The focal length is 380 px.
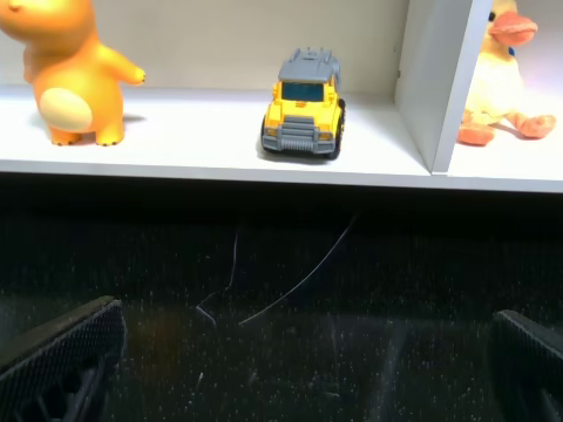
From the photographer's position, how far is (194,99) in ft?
1.41

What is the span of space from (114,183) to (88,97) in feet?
0.58

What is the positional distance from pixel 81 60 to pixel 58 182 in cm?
22.2

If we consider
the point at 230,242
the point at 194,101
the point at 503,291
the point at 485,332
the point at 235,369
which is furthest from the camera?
the point at 194,101

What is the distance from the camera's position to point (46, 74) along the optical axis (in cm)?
29.7

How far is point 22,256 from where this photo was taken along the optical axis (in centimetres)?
35.4

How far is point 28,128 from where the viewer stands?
0.36 m

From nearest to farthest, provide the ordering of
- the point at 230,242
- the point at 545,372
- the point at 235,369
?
the point at 545,372 → the point at 235,369 → the point at 230,242

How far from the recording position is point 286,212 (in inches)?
16.22

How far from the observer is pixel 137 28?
1.389 feet

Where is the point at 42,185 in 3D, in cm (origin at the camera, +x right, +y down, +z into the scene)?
(-29.0, -3.1, 46.3)

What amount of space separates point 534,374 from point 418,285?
0.827ft

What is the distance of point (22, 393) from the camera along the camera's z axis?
67 mm

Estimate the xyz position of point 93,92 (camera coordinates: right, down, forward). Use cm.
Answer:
(-15.2, -9.6, 30.7)

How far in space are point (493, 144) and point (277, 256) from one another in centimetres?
21.7

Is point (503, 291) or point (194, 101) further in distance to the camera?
point (194, 101)

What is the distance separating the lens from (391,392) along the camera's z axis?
9.43 inches

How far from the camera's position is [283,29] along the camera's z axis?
413 mm

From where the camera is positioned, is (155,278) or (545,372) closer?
(545,372)

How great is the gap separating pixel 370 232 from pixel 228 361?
0.19m

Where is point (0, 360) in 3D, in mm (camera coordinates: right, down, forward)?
(-49, 26, 66)

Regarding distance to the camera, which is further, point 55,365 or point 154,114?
point 154,114

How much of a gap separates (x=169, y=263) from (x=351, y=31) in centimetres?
30.6
